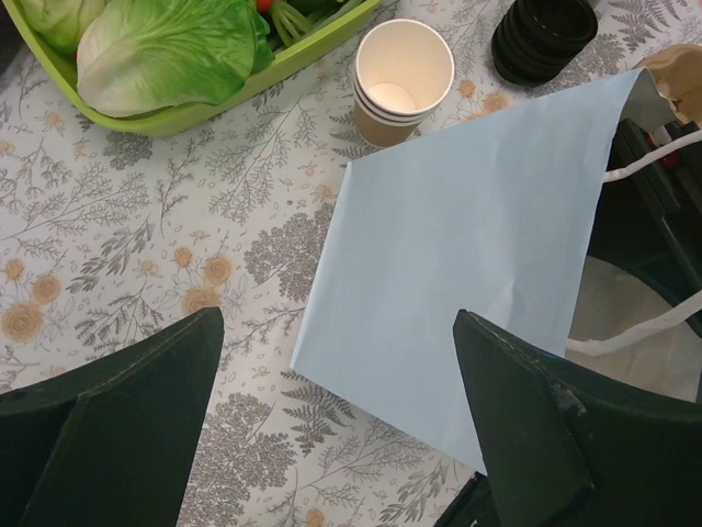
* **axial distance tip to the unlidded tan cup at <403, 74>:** 35 cm
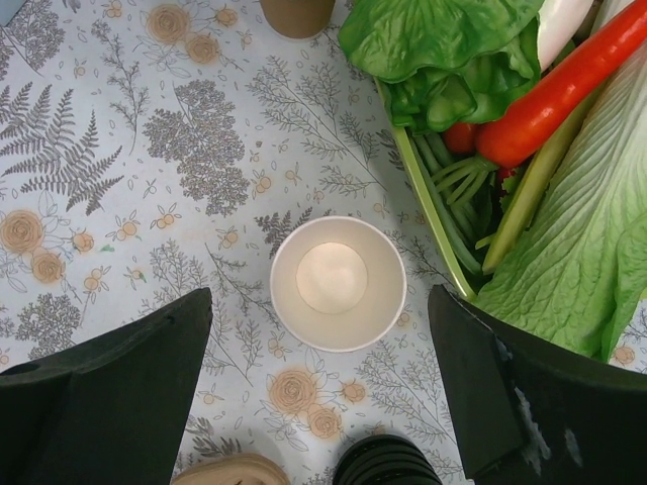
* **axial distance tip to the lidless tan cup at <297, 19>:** 28 cm
